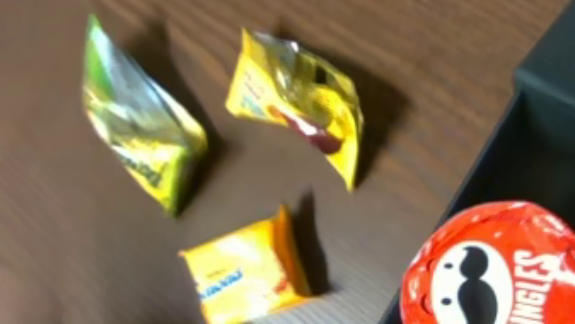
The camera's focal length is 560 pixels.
For the surface at [200, 109] versus the surface at [328, 318], the deeper object is the surface at [200, 109].
The surface at [468, 297] appears at a camera distance of seven inches.
The surface at [132, 246] lies at roughly fifteen inches from the camera.
The distance between the lens and the surface at [307, 202] is thirteen inches.
In this image, the depth of the surface at [203, 144] is roughly fourteen inches.
Measured from the camera, the surface at [154, 109] is fourteen inches away.
The surface at [468, 297] and the surface at [307, 202] sit about six inches from each other.
From the surface at [200, 109] to the surface at [154, 109] it is one inch.
